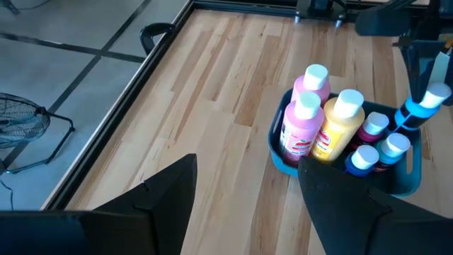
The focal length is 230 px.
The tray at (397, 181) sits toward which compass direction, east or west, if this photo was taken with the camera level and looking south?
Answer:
West.
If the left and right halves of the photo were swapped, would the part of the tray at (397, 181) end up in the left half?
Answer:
Yes.
